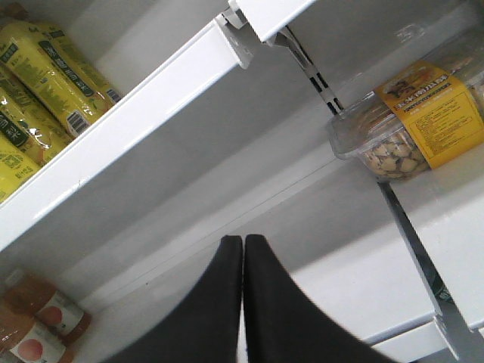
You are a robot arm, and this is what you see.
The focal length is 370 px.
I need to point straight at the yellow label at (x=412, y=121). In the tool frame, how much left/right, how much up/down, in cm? right by 20 cm and down by 3 cm
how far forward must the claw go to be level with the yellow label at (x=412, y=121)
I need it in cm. ~32 cm
